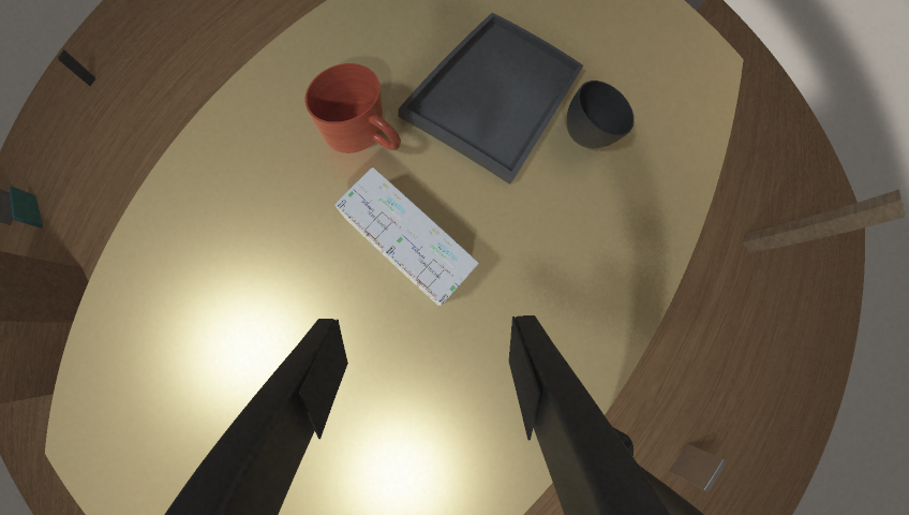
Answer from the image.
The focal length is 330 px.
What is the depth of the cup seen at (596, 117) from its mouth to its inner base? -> Approx. 0.061 m.
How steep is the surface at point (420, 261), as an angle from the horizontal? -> Approx. 0°.
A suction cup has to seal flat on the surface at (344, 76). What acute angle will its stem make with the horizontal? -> Approx. 1°.
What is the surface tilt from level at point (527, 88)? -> Approx. 0°.
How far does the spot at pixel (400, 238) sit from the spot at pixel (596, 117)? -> Approx. 0.326 m.
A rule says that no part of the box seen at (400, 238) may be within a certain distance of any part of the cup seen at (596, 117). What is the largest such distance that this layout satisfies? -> Approx. 0.212 m.
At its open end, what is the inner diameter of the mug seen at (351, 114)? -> Approx. 0.076 m.
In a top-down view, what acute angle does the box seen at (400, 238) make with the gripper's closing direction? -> Approx. 43°.
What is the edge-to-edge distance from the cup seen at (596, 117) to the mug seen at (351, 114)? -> Approx. 0.211 m.
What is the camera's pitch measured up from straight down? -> Approx. 11°.
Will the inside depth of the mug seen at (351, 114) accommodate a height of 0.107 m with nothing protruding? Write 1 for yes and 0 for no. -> 0
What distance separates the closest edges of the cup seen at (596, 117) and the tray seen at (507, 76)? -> Approx. 0.013 m.
